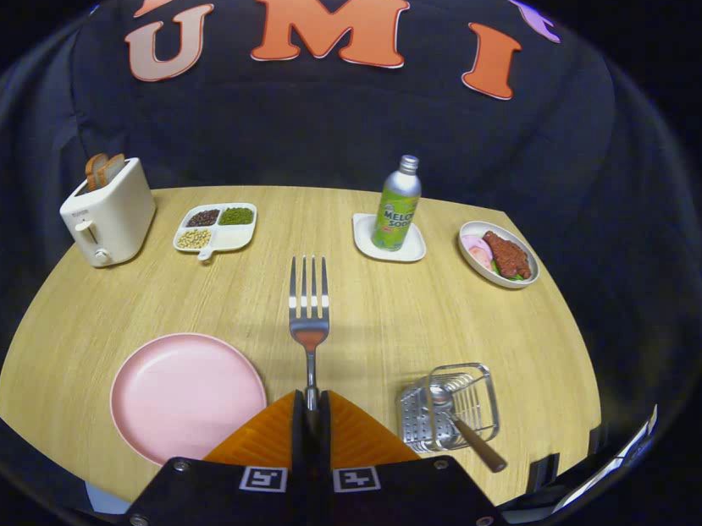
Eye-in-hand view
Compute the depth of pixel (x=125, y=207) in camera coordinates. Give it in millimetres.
about 370 millimetres
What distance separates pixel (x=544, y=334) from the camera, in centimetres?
about 40.9 centimetres
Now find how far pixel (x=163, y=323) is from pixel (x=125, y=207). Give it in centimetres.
about 26.0 centimetres
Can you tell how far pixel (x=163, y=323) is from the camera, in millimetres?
about 333 millimetres
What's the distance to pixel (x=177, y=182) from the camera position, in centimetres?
about 72.3 centimetres
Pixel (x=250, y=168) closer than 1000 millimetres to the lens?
yep
